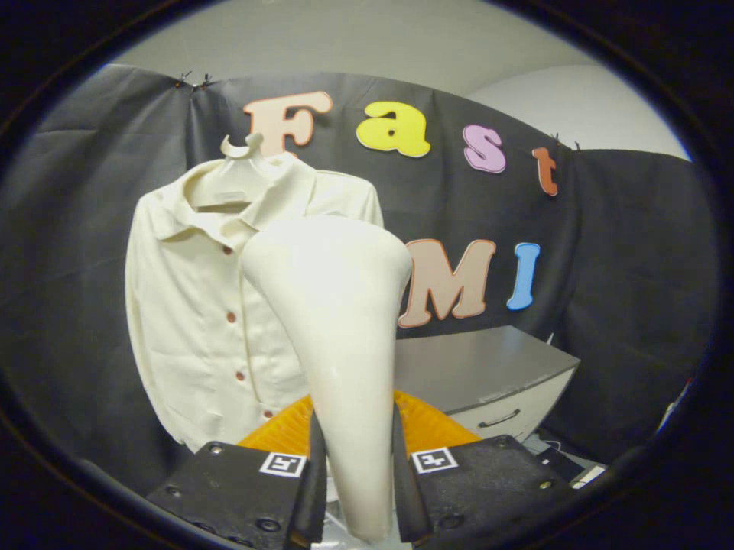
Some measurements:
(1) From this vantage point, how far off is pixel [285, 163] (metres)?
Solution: 0.302 m
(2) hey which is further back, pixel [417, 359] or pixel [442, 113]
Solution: Pixel [442, 113]
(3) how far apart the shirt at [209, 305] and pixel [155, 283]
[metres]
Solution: 0.103 m
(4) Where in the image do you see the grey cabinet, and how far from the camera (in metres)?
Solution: [485, 374], 0.439 m
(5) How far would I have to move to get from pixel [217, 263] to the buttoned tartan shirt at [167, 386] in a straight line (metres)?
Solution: I'd need a view that shows the buttoned tartan shirt, and this one doesn't.
